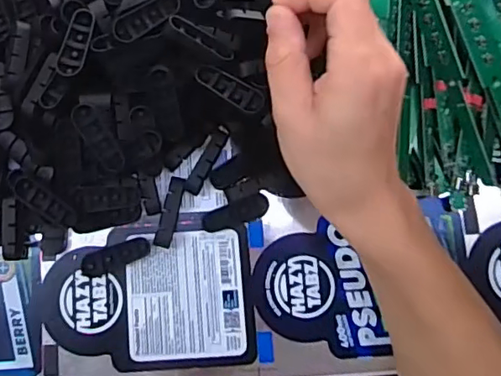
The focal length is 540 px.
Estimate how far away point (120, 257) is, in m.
0.368
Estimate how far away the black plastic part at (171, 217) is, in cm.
37.4
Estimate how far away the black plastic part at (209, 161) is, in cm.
37.4
